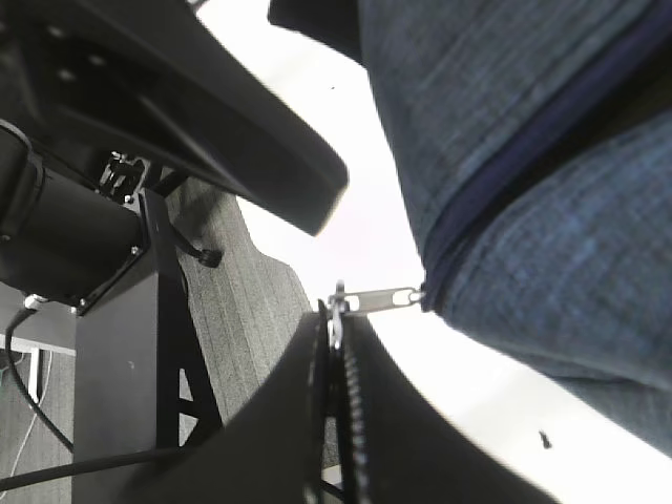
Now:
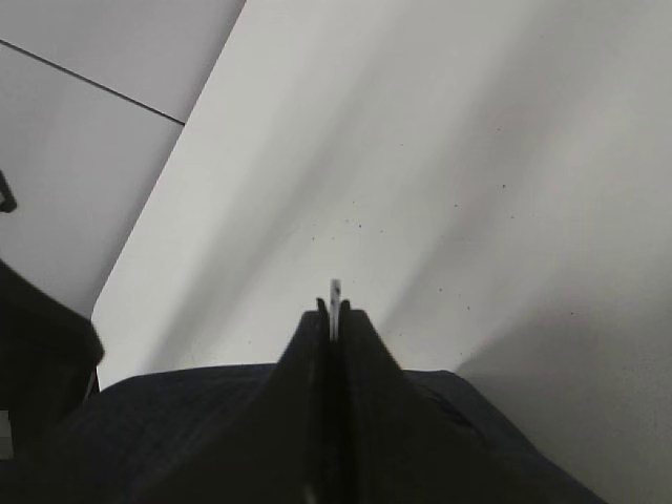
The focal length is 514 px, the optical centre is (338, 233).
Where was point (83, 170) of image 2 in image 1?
out of view
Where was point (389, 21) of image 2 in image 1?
out of view
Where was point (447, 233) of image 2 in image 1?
out of view
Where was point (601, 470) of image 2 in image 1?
out of view
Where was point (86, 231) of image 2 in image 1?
out of view
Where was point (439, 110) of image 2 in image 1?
out of view
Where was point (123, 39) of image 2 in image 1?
out of view
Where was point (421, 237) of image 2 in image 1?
out of view
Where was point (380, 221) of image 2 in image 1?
out of view
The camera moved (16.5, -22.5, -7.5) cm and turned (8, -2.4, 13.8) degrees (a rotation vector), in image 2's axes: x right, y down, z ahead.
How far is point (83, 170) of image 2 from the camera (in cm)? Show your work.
Same point in image 1: out of view, so can't triangulate
Depth by eye ~ 72.7 cm
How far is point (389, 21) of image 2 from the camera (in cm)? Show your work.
Same point in image 1: out of view, so can't triangulate
Depth by eye ~ 40.9 cm
